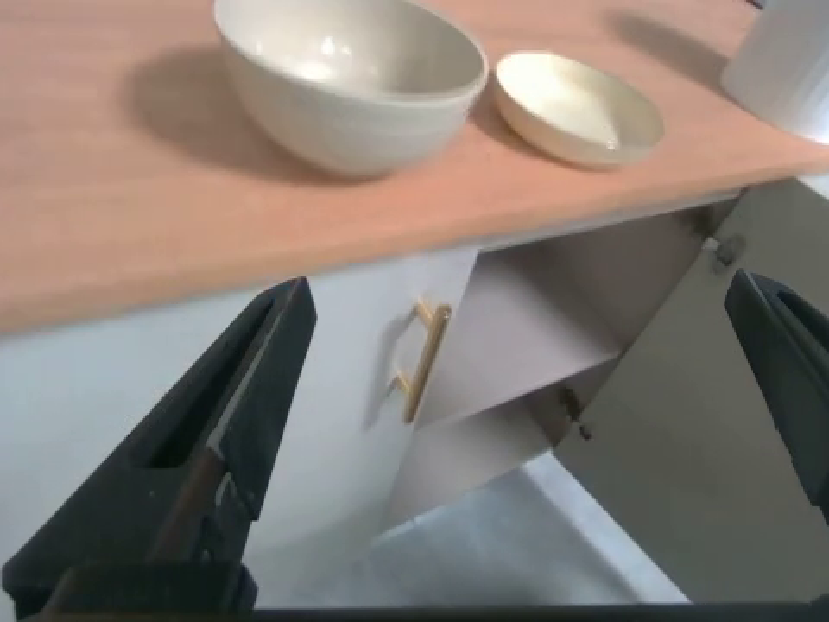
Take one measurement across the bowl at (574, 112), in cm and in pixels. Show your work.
True size ≈ 13.5 cm
Edge pixels: (498, 82), (653, 144)
Size in the image = √((653 − 498)² + (144 − 82)²) = 167 px
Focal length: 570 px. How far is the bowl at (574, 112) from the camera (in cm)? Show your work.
Distance from the camera = focal length × true size ÷ size in the image = 570 × 13.5 ÷ 167 = 46.1 cm
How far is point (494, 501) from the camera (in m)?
1.074
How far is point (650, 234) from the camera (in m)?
0.752
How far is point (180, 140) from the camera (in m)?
0.286
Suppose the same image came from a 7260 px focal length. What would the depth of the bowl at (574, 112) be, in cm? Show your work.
Distance from the camera = focal length × true size ÷ size in the image = 7260 × 13.5 ÷ 167 = 586.9 cm
